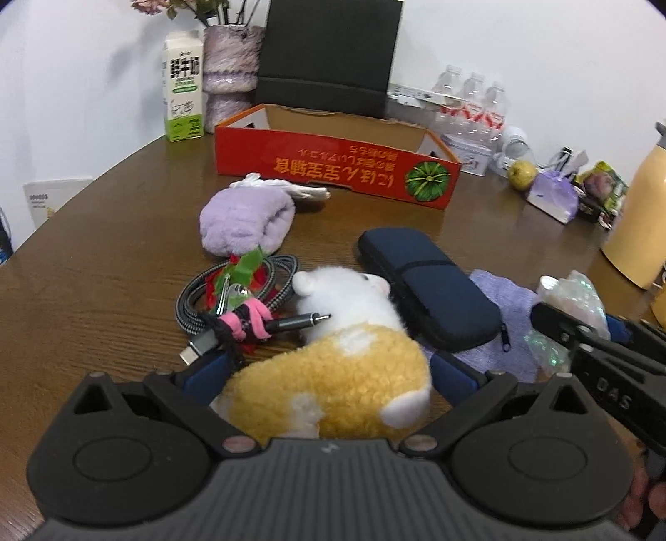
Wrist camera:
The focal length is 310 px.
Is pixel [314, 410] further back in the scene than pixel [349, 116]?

nope

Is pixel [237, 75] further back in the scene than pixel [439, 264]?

yep

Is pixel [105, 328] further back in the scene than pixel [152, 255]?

nope

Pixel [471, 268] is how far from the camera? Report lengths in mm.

300 millimetres

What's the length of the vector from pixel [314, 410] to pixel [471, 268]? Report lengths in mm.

249 millimetres

